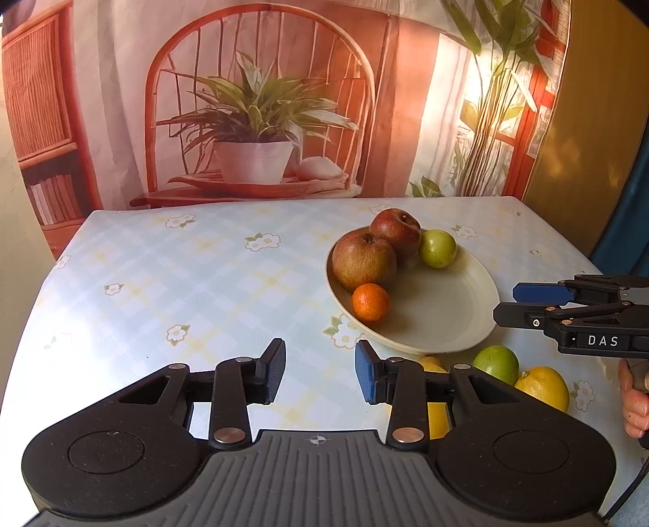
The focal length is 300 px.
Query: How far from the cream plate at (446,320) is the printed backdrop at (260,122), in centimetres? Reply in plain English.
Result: A string stretched from the printed backdrop at (260,122) to the cream plate at (446,320) would measure 42.0 centimetres.
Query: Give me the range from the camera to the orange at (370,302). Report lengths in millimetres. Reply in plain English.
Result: Seen from the camera, the orange at (370,302) lies at a depth of 257 millimetres.
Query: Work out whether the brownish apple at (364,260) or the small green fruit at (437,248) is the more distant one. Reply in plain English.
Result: Of the brownish apple at (364,260) and the small green fruit at (437,248), the more remote from the camera is the small green fruit.
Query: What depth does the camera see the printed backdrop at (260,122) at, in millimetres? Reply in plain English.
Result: The depth of the printed backdrop at (260,122) is 463 millimetres.
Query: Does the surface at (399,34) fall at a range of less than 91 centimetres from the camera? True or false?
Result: true
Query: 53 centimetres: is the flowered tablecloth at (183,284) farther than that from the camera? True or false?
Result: false
